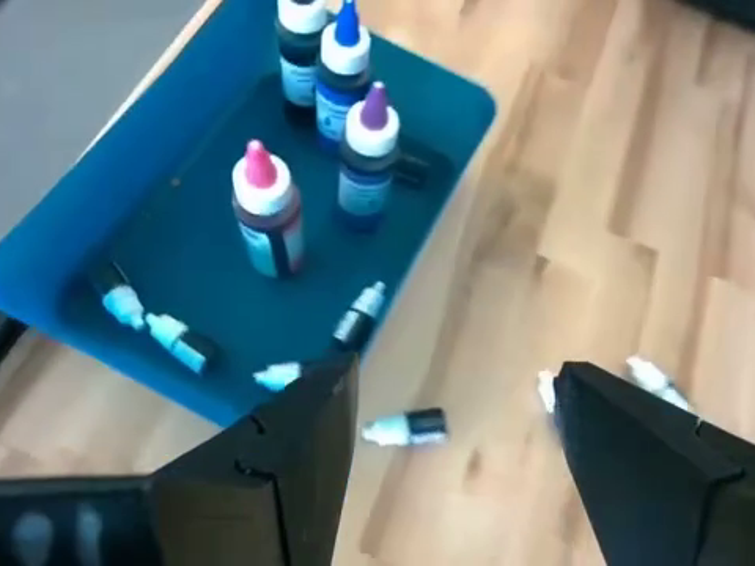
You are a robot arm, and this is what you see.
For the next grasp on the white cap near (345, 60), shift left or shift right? left
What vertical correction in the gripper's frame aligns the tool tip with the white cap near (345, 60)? up 79mm
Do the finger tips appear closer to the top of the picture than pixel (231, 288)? no
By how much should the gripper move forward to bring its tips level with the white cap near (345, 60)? ~218mm
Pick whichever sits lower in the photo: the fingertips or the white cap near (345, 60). the fingertips
